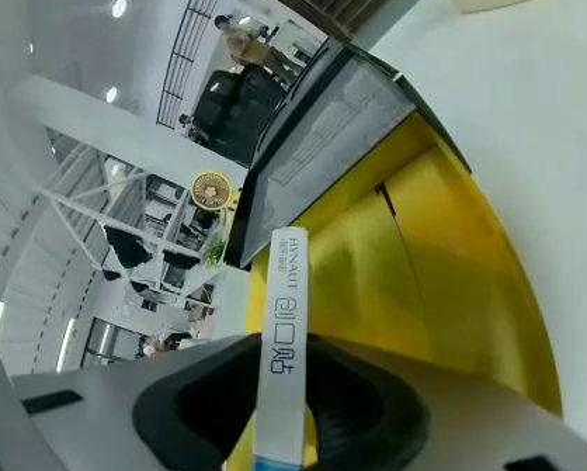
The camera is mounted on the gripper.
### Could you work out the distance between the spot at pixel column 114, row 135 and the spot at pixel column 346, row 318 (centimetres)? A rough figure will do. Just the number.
167

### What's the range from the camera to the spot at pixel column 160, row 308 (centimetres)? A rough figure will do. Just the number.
489

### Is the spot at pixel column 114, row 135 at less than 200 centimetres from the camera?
yes

